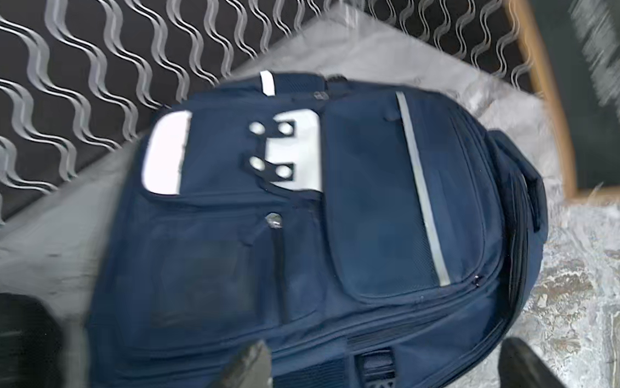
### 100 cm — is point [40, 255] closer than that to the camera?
Yes.

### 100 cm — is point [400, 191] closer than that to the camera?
Yes.

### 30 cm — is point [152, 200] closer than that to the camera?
No.

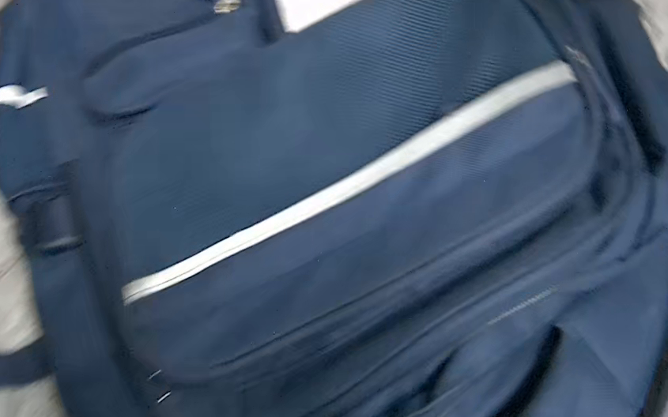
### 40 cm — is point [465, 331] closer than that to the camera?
Yes.

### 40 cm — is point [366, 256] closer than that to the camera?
Yes.

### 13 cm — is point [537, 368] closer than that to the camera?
No.

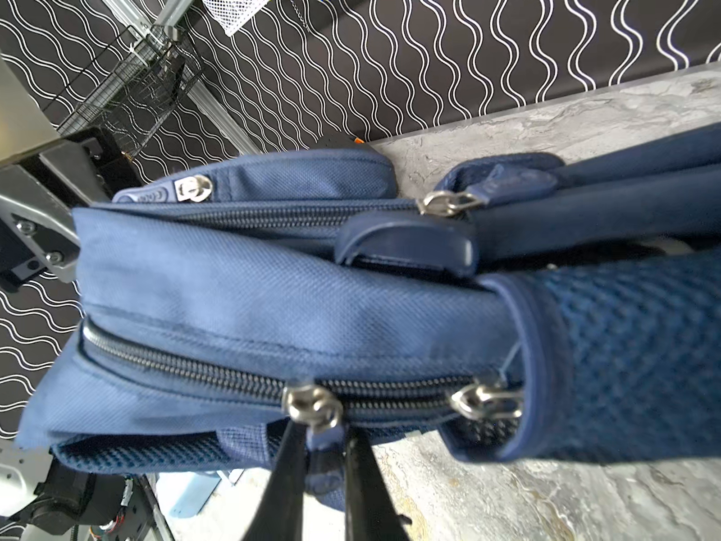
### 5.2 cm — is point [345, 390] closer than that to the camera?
No.

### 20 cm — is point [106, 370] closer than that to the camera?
Yes.

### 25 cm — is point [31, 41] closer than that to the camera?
No.

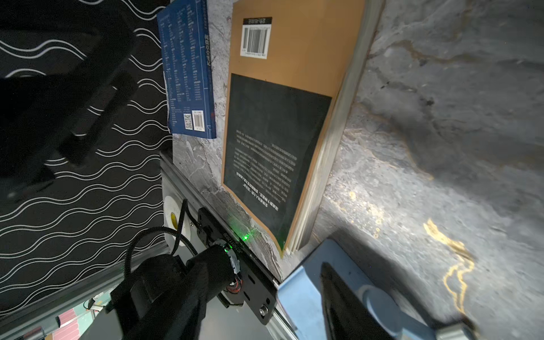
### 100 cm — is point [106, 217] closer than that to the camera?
Yes.

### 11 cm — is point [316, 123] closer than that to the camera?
No.

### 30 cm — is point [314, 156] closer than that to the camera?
Yes.

